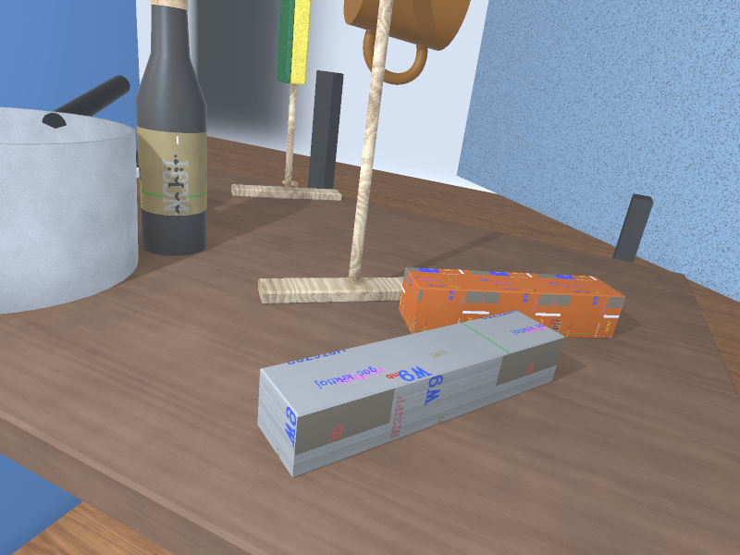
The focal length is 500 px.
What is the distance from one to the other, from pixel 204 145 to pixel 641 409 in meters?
0.417

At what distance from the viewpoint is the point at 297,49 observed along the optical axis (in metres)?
0.610

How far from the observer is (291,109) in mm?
701

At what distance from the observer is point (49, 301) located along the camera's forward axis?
0.360 m

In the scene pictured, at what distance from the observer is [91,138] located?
0.472m

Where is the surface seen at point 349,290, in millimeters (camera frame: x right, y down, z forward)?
(-18, 11, 425)

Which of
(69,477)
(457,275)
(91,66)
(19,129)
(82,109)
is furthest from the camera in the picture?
(91,66)

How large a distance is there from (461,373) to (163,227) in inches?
12.69

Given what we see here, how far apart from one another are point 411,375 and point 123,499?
14.9cm

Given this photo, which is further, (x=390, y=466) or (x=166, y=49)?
(x=166, y=49)

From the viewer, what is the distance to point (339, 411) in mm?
239

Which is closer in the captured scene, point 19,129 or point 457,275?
point 457,275

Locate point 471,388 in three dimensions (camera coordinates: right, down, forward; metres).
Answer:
(0.060, 0.066, 0.295)

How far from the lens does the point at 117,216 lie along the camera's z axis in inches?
15.41

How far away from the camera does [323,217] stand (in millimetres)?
668

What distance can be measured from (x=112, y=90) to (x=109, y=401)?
43.5cm

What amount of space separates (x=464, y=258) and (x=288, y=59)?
0.322 metres

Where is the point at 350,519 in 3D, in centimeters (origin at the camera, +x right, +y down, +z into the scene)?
(-0.9, 10.6, 22.0)

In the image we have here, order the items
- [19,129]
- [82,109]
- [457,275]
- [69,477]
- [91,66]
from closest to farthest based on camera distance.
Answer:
[69,477] < [457,275] < [19,129] < [82,109] < [91,66]

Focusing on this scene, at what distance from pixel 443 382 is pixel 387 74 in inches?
11.21

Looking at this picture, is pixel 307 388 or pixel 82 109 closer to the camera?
pixel 307 388

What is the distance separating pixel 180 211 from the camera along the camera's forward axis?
1.531ft

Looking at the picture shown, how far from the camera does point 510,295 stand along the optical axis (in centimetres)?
39.1
